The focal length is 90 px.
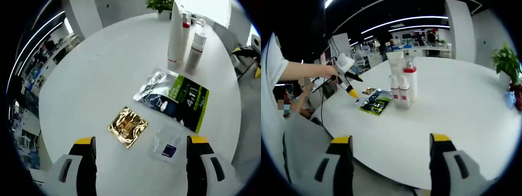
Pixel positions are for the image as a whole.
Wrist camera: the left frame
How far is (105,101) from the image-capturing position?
0.656ft

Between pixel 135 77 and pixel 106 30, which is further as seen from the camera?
pixel 106 30

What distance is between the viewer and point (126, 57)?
0.880ft

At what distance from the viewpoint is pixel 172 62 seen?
0.631 ft

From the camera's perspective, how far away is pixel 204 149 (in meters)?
0.061

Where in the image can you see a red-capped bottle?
(186,25)

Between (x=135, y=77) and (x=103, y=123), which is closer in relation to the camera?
(x=103, y=123)

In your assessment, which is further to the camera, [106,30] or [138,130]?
[106,30]

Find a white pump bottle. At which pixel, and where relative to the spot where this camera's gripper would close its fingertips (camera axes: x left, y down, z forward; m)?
(195, 51), offset (-0.125, -0.157, 0.011)

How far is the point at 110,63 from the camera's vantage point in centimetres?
26.7

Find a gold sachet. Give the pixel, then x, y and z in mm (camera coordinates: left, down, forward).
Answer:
[128,126], at (22, 51, 166)

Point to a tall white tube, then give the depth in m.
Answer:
[175, 37], 0.124 m

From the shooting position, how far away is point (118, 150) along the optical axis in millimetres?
146

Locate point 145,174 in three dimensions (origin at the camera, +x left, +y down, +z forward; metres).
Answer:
(-0.012, 0.139, 0.118)

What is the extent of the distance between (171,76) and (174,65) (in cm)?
3.2

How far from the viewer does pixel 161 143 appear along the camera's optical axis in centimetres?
14.2

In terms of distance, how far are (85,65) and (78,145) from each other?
34.1cm

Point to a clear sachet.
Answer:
(168, 145)

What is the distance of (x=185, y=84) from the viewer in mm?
185

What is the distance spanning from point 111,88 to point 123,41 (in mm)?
286

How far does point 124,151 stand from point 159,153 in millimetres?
66

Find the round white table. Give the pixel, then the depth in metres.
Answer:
(102, 69), 0.258 metres

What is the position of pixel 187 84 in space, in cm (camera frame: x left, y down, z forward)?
(-12.0, -3.9, 18.5)
